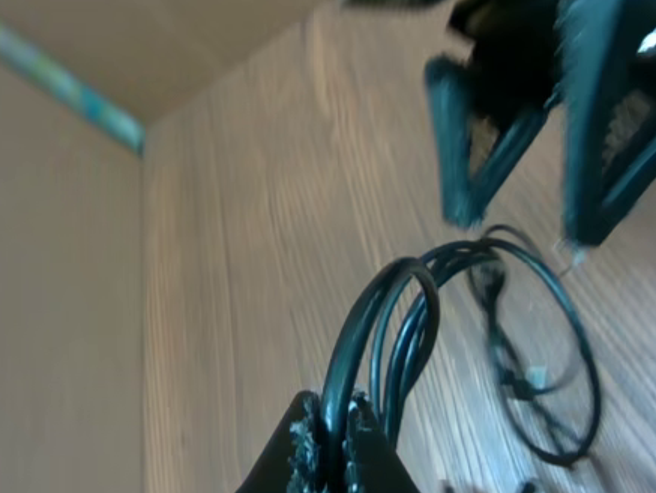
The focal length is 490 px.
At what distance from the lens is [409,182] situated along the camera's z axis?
23.23 inches

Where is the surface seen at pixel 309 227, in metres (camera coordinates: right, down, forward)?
(-0.023, -0.025, 0.643)

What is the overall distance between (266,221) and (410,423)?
34.2cm

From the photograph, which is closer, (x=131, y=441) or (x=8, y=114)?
(x=131, y=441)

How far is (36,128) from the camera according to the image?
2.443 feet

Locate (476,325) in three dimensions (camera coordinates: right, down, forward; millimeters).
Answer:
(147, 78, 479)

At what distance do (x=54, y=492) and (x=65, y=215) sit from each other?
37.1cm

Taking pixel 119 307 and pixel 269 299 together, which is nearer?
pixel 269 299

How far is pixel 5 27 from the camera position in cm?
76.5

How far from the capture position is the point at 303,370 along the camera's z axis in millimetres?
563

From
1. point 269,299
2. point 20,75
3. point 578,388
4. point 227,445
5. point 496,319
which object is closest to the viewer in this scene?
point 578,388

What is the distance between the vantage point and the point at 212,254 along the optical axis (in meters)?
0.72

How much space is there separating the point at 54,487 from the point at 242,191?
43.8 centimetres

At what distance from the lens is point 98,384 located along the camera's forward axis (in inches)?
25.06

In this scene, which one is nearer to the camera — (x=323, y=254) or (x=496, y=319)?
(x=496, y=319)

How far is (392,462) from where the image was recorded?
66mm

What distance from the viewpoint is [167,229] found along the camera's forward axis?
804mm

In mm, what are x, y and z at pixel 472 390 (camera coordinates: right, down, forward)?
(136, 135, 457)

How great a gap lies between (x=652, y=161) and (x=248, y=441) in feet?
1.70

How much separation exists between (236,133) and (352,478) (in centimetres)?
79.4

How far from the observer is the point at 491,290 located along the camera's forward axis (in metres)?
0.48

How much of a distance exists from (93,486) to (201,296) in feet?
0.86

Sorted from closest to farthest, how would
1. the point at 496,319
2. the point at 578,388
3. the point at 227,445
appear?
the point at 578,388 → the point at 496,319 → the point at 227,445
